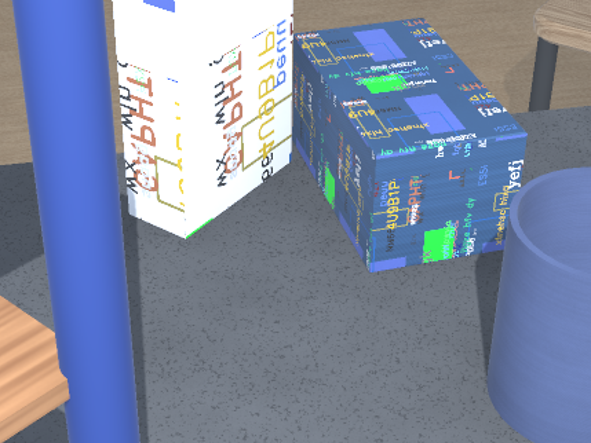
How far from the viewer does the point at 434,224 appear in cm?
57.0

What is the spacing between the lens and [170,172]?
0.579 metres

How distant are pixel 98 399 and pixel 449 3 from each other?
2530mm

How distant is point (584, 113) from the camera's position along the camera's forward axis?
2.309 feet

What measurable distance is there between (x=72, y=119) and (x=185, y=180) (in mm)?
334

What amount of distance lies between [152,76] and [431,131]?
0.425 ft

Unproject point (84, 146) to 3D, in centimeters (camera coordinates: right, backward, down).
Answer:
(-4.3, -24.9, -1.5)

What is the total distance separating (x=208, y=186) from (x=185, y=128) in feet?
0.141

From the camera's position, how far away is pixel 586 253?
0.515 m

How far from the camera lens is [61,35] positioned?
0.766ft

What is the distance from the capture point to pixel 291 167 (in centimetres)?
65.2

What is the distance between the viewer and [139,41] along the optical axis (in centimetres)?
54.9

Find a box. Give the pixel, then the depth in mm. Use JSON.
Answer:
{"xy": [404, 142], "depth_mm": 547}

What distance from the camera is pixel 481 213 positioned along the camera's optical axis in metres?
0.575

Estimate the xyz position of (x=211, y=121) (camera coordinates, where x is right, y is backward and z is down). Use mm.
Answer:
(-40, -579, -47)
